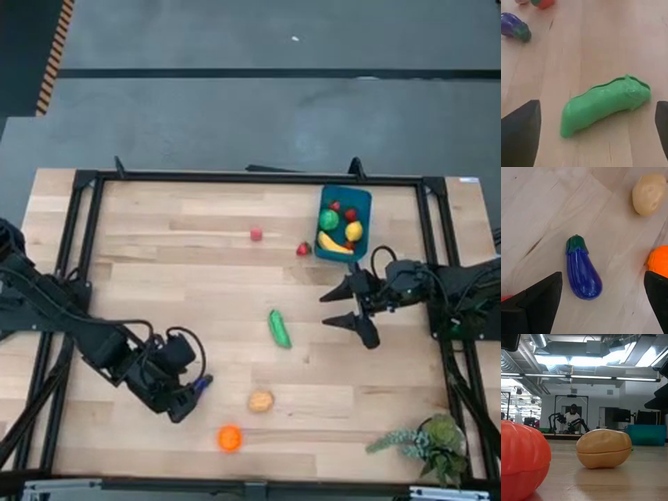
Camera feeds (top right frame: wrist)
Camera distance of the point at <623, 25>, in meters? 0.343 m
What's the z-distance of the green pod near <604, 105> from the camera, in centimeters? 22.6 cm
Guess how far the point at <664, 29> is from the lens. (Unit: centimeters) 31.2 cm
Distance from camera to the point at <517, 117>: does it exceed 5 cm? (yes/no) Yes
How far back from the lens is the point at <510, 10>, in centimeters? 47.4 cm
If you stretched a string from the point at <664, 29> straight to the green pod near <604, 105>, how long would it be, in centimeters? 15.1 cm
